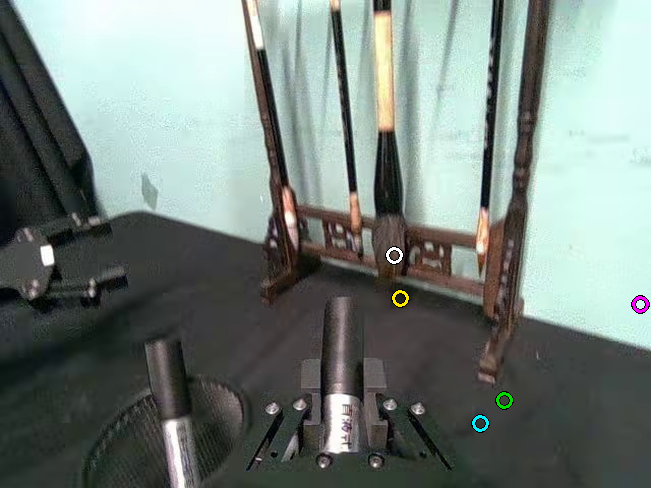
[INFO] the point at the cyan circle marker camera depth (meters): 0.294
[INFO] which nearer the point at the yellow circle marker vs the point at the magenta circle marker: point at the magenta circle marker
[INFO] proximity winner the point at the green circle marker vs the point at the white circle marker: point at the green circle marker
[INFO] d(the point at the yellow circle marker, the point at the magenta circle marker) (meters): 0.211
